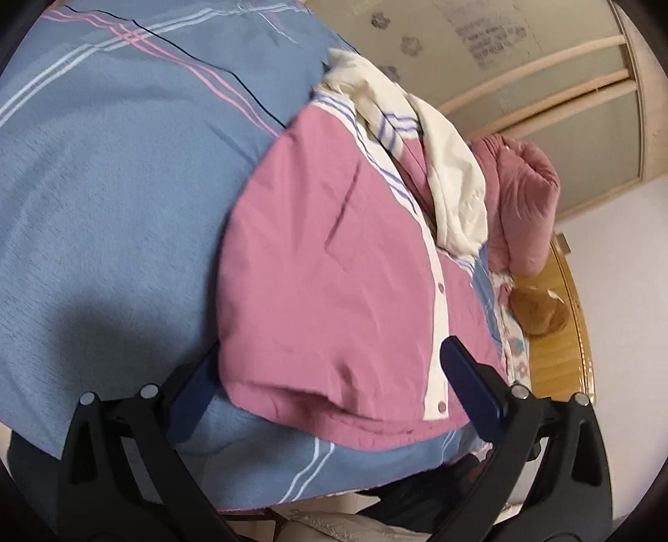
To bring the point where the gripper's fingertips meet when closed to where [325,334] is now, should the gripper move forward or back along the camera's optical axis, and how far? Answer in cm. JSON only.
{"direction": "forward", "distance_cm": 3.2}

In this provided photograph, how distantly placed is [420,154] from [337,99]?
6.75 inches

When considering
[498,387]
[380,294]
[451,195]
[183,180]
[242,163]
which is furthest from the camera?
[451,195]

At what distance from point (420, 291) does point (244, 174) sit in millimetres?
210

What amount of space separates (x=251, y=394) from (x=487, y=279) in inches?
36.58

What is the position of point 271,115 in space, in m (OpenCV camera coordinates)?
(-0.061, -0.147, 0.215)

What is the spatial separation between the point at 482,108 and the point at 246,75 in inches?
45.49

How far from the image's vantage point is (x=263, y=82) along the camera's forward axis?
0.728 ft

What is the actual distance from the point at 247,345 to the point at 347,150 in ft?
0.674

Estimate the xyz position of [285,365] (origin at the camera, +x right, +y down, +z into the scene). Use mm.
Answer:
(-26, 54, 130)

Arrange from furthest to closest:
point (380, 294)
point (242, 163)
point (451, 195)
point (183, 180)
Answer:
point (451, 195) → point (380, 294) → point (242, 163) → point (183, 180)

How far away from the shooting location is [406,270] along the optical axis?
25.9 cm

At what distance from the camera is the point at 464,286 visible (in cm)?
48.9

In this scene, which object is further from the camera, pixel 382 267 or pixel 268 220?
pixel 382 267

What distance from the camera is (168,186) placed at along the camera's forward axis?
0.404ft

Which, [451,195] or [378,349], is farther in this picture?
[451,195]

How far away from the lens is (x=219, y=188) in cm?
15.1

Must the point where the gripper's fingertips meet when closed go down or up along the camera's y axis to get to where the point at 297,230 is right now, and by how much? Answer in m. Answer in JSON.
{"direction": "up", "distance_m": 0.058}

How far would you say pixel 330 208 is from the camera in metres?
0.199

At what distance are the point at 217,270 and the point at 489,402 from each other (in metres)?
0.146

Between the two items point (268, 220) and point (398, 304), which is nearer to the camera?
point (268, 220)

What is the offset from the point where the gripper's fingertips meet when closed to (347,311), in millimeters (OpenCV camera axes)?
(10, -2, 53)

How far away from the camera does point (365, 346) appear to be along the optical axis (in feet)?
0.615

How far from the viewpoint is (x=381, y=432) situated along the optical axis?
18.1 cm

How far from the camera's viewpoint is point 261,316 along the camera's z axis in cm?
13.2

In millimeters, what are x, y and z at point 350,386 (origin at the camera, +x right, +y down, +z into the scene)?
(11, 82, 160)

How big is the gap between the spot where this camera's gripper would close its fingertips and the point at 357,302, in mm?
66
